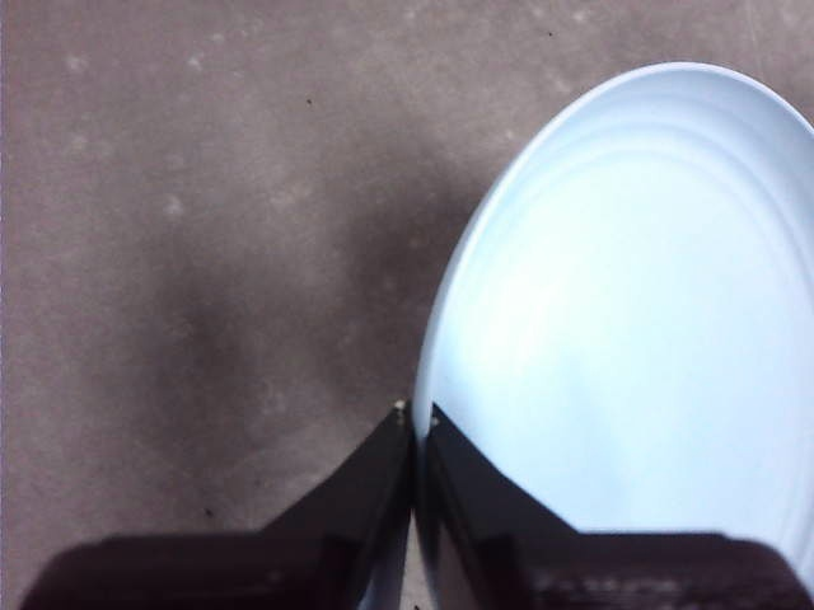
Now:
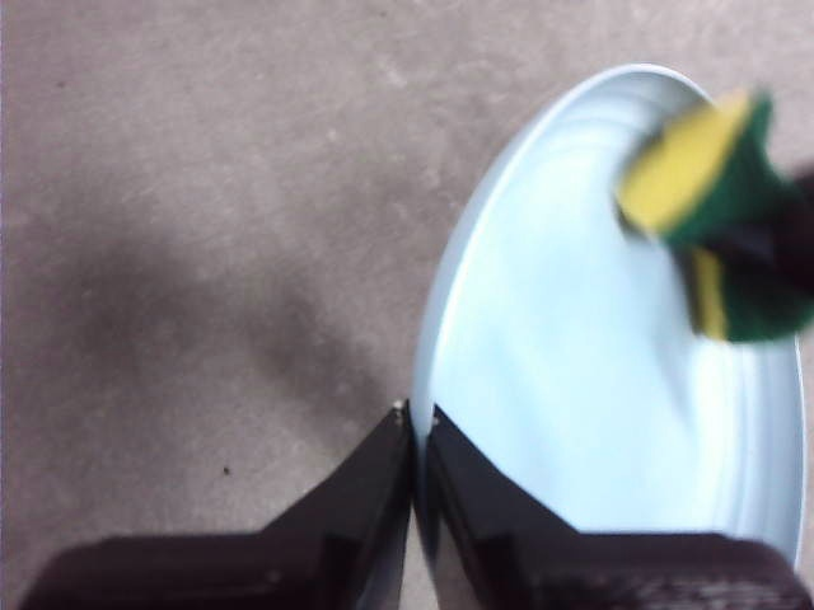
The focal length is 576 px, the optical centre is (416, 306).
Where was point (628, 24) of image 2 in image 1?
[779, 30]
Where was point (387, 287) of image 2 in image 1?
hidden
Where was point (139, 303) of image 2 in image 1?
[369, 262]
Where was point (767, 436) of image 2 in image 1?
out of view
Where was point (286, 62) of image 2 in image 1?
[472, 78]
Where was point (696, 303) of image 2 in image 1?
out of view
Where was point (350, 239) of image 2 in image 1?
hidden
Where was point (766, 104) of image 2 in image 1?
out of view
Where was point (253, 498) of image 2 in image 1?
hidden
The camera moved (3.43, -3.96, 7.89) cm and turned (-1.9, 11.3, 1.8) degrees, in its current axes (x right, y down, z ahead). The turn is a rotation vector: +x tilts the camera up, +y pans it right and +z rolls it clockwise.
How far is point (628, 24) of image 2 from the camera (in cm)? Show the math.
Same point in image 1: (779, 30)
Lens distortion: small
Corrected for the turn = (779, 30) rotated by (1.9, -11.3, -1.8) degrees = (632, 25)
Shift in x = 632 - 628 = 4 px, too small to triangulate
Depth by eye ≈ 54.7 cm
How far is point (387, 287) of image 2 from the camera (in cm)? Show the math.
Same point in image 1: hidden, so can't triangulate
Depth by eye ≈ 35.2 cm
